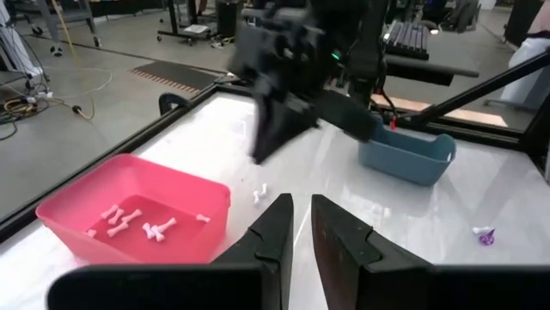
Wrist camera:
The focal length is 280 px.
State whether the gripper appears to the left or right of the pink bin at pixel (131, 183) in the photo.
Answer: Right
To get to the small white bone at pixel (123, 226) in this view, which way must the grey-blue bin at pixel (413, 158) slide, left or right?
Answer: Left
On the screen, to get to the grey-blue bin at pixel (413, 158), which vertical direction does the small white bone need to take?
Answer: Up
